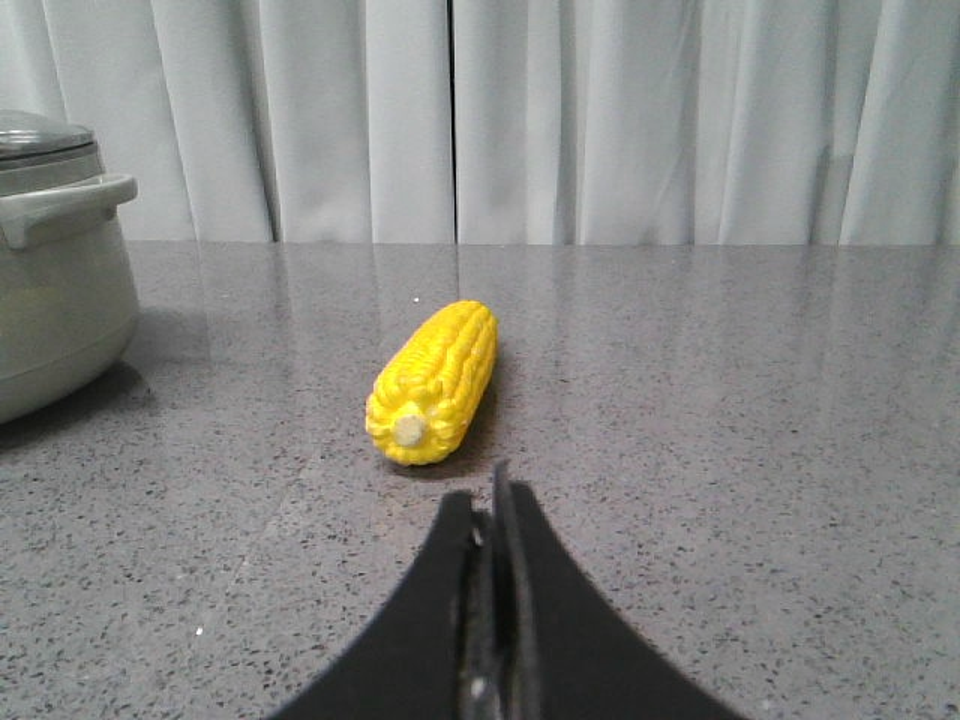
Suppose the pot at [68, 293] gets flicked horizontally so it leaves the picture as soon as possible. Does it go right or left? Left
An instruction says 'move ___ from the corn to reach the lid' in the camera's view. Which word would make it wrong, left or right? Right
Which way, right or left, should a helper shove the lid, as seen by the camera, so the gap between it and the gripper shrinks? Right
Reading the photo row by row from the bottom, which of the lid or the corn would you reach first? The corn
